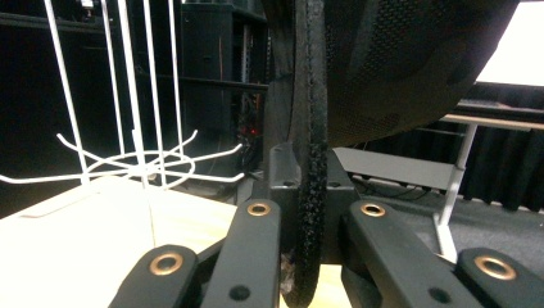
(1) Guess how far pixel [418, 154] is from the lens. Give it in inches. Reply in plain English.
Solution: Pixel [418, 154] is at a depth of 74.2 inches.
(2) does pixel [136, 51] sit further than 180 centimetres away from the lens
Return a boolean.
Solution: False
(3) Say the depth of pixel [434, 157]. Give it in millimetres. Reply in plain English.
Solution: From the viewpoint of this photo, pixel [434, 157] is 1850 millimetres away.
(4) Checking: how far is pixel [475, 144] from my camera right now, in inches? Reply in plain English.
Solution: Pixel [475, 144] appears at a camera distance of 73.2 inches.
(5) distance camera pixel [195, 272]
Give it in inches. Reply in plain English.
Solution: Measured from the camera, pixel [195, 272] is 2.3 inches away.
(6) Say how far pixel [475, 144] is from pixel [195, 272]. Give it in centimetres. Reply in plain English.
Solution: The Euclidean distance from pixel [475, 144] to pixel [195, 272] measures 227.3 centimetres.
